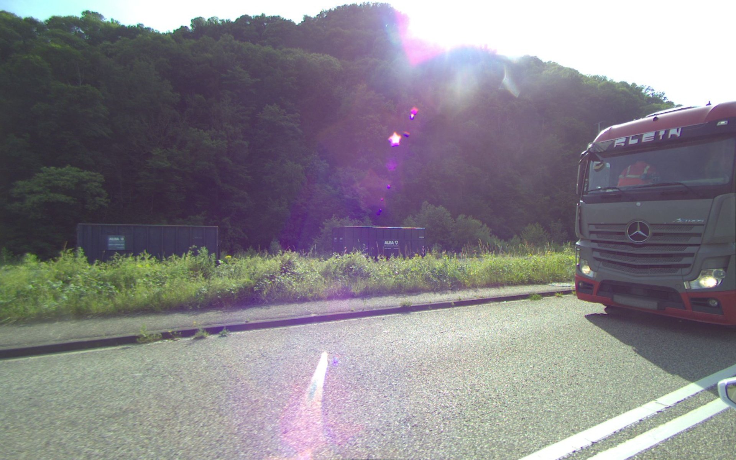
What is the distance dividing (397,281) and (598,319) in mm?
4095

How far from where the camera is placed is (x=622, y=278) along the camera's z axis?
7.36 m

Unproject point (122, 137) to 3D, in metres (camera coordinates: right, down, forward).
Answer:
(-45.95, -16.92, 69.83)

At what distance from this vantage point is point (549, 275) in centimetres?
1140

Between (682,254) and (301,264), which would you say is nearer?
(682,254)

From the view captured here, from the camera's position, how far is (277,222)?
7274 cm

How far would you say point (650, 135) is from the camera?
23.4 ft

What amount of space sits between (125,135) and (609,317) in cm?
8386

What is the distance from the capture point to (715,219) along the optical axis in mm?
6099

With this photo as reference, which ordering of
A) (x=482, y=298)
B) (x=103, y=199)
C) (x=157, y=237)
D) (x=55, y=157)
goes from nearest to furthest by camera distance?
(x=482, y=298)
(x=157, y=237)
(x=55, y=157)
(x=103, y=199)

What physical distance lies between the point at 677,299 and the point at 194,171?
76.4 metres

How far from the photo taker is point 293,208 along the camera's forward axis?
7645 cm

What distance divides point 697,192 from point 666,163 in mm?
1966

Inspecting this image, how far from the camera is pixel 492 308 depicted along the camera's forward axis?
7.08 metres

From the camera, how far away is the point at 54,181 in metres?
53.3

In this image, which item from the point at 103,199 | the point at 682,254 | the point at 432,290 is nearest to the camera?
the point at 682,254

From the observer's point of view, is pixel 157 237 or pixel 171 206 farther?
pixel 171 206

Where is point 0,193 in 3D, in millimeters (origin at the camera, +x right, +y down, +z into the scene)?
(-61139, -6232, 62313)

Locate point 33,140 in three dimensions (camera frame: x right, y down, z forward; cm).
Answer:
(-5904, -1546, 6600)

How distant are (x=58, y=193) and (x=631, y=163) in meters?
66.7

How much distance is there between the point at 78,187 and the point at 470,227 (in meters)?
58.9

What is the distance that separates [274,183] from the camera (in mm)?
77687

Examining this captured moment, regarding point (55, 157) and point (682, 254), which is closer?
point (682, 254)
